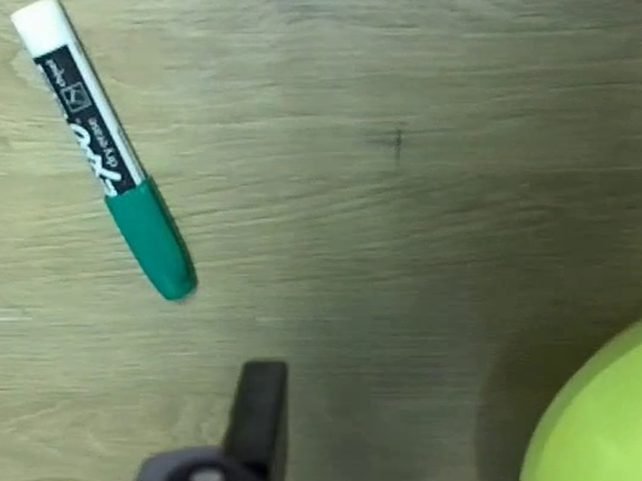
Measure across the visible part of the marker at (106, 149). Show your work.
Actual size ≈ 13.0 cm
Opposite edges: (32, 4), (182, 297)
Apparent size = sqrt((182 - 32)^2 + (297 - 4)^2) = 329 px
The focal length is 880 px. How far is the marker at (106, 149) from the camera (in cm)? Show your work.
Depth = focal length * actual size / apparent size = 880 * 13.0 / 329 = 34.8 cm
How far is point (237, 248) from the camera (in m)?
0.39
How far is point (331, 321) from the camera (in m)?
0.40
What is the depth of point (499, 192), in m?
0.37
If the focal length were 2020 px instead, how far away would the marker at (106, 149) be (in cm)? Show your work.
Depth = focal length * actual size / apparent size = 2020 * 13.0 / 329 = 79.8 cm
